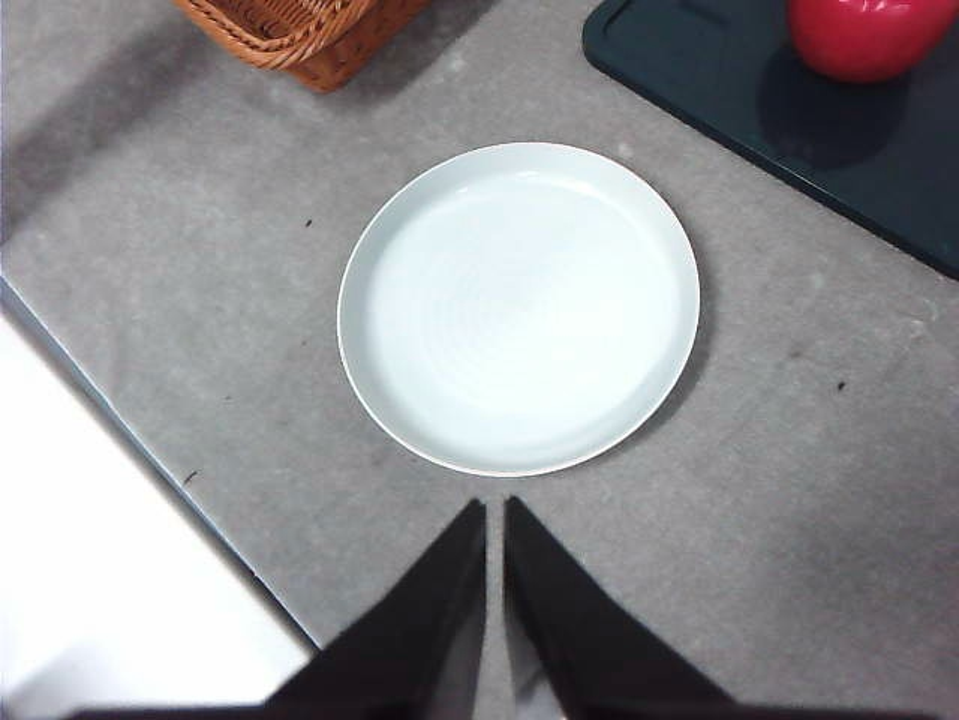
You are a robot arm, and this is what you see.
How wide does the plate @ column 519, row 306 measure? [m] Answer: 0.186 meters
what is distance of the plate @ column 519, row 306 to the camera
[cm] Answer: 35.8 centimeters
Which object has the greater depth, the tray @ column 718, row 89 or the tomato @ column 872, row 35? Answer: the tray
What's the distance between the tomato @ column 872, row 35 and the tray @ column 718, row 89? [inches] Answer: 3.2 inches
